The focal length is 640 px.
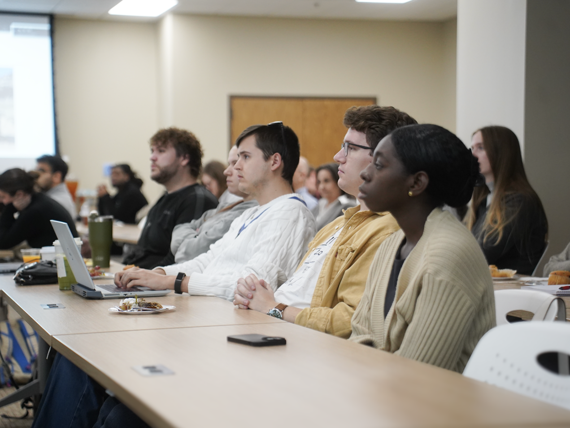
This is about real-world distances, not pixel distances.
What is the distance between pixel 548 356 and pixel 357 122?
1.06 m

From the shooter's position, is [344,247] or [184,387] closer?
[184,387]

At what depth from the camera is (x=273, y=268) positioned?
2.22 metres

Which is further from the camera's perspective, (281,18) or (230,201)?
(281,18)

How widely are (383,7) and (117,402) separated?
712 cm

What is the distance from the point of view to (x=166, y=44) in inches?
323

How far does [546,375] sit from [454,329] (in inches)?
11.4

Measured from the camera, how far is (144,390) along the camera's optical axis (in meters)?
1.05

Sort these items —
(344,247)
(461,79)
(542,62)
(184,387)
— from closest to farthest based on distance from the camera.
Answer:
(184,387) < (344,247) < (542,62) < (461,79)

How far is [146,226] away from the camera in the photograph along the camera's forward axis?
343 cm

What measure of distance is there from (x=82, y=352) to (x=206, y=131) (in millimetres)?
6993

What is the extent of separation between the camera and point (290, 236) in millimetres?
2301

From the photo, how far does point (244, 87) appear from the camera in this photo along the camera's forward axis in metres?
8.31

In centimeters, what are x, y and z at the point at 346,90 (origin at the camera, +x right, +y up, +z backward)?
(83, 167, -862)

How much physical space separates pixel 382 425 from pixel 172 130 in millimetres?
2837

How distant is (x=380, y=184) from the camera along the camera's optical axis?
1.54 m

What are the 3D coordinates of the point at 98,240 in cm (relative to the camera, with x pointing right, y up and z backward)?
(-89, -12, -304)

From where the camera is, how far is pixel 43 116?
8.21 meters

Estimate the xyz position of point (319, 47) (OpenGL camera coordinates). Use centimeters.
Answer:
(45, 221, -848)

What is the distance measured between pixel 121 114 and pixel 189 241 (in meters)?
6.08

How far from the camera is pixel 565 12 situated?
3.55 metres

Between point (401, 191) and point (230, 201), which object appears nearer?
point (401, 191)

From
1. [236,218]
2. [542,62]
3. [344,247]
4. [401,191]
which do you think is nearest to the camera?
[401,191]
